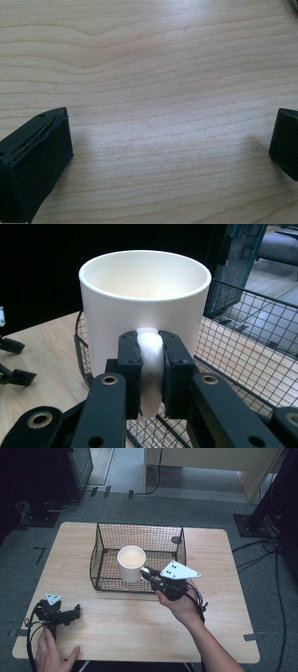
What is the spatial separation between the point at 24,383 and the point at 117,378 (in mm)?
316

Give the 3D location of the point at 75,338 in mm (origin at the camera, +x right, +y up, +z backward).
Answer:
(-108, -3, -292)

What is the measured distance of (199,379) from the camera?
2.80 inches

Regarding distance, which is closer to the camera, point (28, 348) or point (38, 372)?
point (38, 372)

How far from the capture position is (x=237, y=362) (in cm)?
41.4

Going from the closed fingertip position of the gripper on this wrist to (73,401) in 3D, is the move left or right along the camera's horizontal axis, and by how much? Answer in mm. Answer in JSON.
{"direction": "left", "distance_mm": 120}

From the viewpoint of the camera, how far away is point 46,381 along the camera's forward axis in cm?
33.9

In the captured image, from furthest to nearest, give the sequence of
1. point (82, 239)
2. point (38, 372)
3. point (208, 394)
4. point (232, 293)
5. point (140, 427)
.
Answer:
point (232, 293)
point (82, 239)
point (38, 372)
point (140, 427)
point (208, 394)

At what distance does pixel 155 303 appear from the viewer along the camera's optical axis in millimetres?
88

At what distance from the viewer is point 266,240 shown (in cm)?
245.2

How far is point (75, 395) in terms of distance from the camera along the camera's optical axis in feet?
1.057

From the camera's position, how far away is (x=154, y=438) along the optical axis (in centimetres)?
27.7

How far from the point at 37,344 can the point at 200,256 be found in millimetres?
1177

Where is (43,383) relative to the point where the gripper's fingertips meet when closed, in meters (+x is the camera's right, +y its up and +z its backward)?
(-0.182, -0.076, -0.224)

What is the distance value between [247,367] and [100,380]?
1.302 ft

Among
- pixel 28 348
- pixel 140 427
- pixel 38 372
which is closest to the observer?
pixel 140 427

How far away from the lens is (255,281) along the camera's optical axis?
251.3 centimetres

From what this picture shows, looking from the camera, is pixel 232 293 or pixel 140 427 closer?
pixel 140 427

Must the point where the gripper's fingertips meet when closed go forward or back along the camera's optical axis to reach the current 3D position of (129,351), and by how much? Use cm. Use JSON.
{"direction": "back", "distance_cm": 3.3}

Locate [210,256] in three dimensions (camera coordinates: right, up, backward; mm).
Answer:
(390, 500, -1321)

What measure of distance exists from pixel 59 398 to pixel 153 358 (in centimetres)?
28.9

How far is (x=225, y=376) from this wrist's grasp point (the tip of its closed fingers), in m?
0.302

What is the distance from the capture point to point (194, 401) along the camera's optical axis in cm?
7.3

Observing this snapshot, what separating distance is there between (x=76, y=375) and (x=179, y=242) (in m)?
1.094

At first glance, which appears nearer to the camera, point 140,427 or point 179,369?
point 179,369

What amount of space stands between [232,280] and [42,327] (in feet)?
5.317

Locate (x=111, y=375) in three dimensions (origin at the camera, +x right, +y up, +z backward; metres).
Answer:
(-0.013, -0.014, -0.070)
